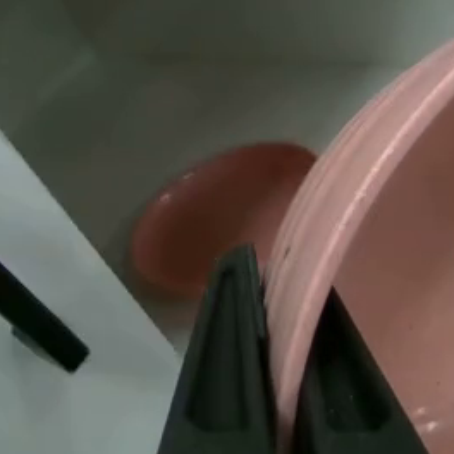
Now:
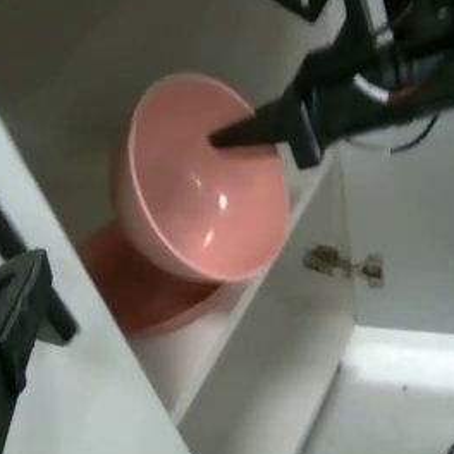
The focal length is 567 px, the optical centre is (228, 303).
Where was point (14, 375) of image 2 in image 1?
on the gripper
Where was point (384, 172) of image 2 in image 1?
out of view
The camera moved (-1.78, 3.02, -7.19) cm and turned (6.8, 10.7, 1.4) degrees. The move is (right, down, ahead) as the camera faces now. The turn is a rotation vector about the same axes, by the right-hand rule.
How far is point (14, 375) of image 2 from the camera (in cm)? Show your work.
In image 1: it moves with the camera, so can't triangulate
Depth ≈ 10.5 cm
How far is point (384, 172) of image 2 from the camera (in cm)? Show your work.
In image 1: out of view, so can't triangulate
Depth ≈ 60.0 cm
